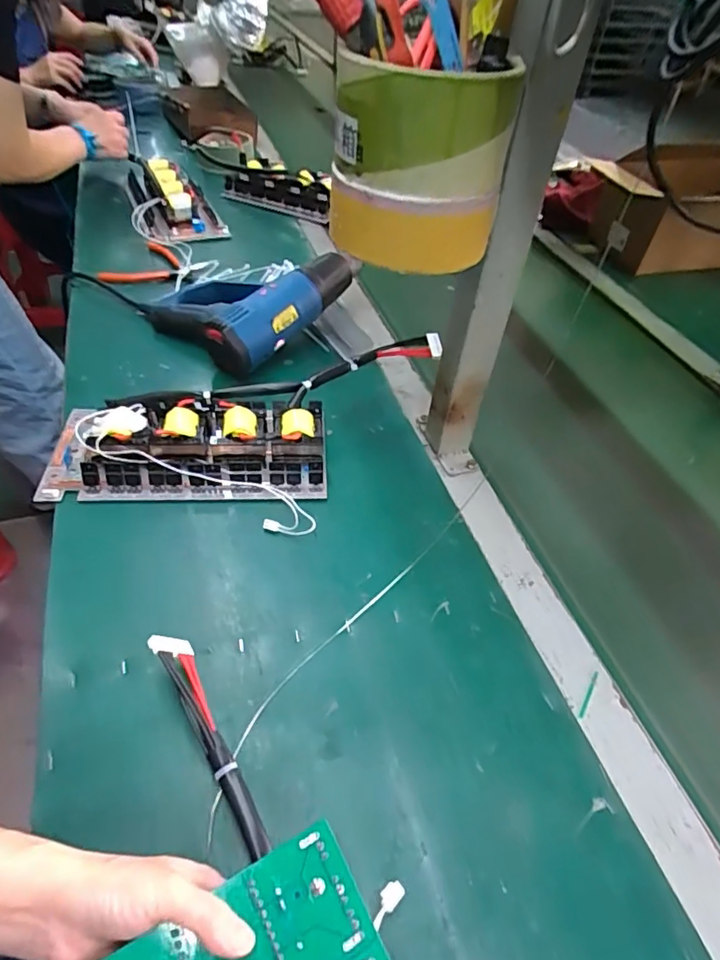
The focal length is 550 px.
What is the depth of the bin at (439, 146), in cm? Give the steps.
Endpoints: (430, 70), (430, 276)
Real span ≈ 14.1 cm
Span in pixels = 276 - 70 = 206 px
Distance = focal length × real span / span in pixels = 550 × 14.1 / 206 = 37.6 cm
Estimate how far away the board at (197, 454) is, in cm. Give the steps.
Endpoints: (52, 456), (326, 452)
Real span ≈ 29.0 cm
Span in pixels = √((326 - 52)² + (456 - 452)²) = 274 px
Distance = focal length × real span / span in pixels = 550 × 29.0 / 274 = 58.2 cm
